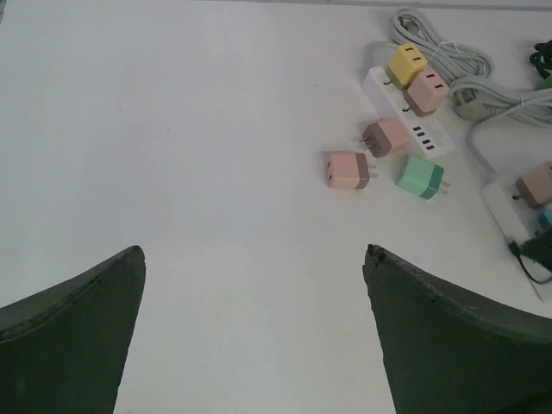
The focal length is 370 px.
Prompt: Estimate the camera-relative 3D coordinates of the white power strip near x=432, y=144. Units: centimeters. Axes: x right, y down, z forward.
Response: (22.4, -8.2, 47.3)

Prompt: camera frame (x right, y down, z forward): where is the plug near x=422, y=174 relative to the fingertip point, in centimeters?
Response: (20.4, -5.9, 30.7)

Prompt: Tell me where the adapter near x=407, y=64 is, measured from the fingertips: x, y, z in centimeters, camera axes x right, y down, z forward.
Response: (19.6, -20.5, 32.9)

